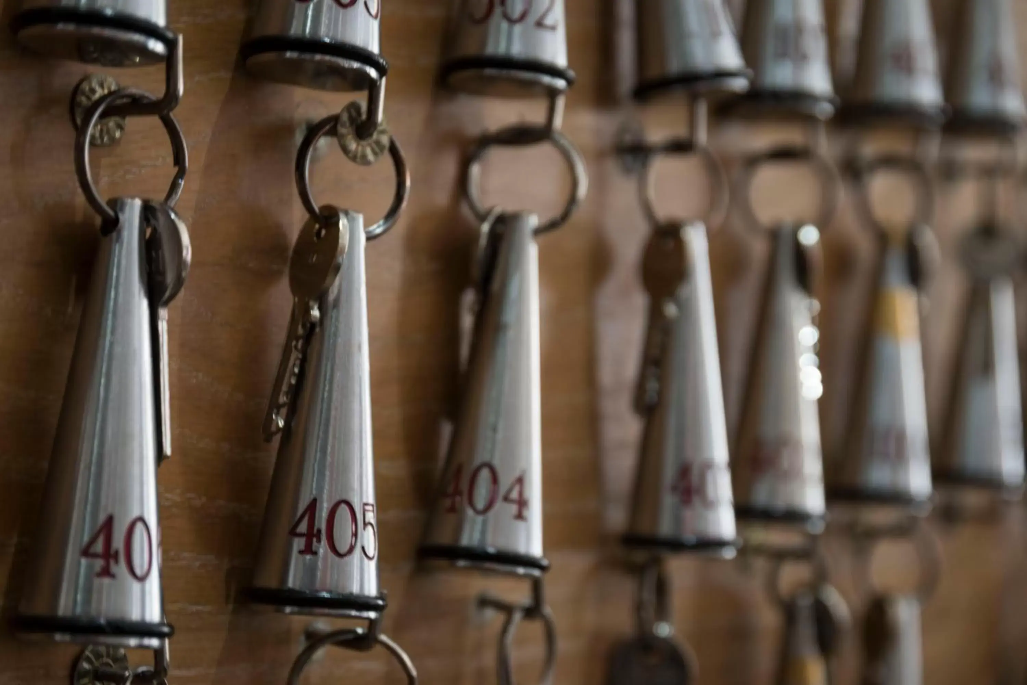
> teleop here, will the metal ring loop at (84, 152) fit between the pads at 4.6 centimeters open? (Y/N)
Y
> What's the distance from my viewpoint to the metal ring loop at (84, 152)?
about 43.3 centimeters
